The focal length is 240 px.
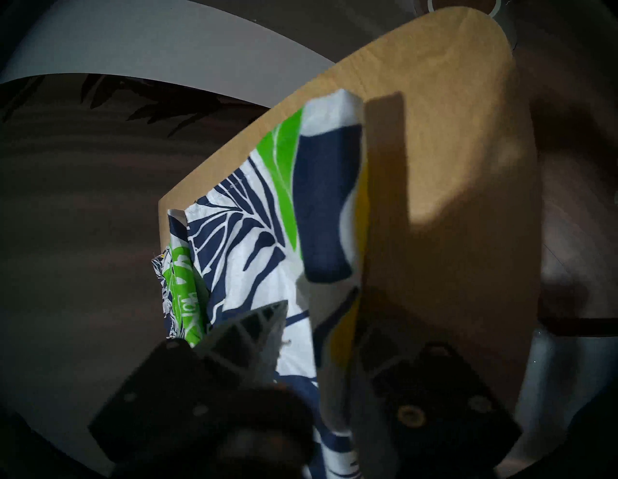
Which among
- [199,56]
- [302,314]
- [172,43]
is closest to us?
[302,314]

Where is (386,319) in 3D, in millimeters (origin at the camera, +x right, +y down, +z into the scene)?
(32, 32, 89)

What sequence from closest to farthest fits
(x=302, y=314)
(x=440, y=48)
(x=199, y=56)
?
(x=440, y=48)
(x=302, y=314)
(x=199, y=56)

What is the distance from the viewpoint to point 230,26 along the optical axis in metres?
0.290

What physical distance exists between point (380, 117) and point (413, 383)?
9.2cm

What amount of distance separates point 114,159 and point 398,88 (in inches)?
42.86

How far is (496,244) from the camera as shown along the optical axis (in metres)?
0.062

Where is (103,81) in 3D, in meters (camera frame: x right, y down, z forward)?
(-0.625, -0.486, 0.569)

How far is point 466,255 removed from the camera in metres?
0.069

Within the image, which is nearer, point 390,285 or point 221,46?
point 390,285

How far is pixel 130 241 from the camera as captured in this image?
33.24 inches

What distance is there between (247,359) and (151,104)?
1072mm

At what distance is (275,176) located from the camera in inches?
4.57

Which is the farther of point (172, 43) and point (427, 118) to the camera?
point (172, 43)

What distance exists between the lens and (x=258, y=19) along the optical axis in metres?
0.296

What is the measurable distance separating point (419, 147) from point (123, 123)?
1.150 meters

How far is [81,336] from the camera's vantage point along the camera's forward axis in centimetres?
71.2

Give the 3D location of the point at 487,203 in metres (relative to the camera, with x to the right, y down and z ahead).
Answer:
(0.054, -0.010, 0.063)

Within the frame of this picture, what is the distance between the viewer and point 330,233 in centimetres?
8.0

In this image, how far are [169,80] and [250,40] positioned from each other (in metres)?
0.180

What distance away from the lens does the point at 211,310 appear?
22.9 cm

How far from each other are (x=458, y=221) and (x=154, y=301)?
109.1 centimetres
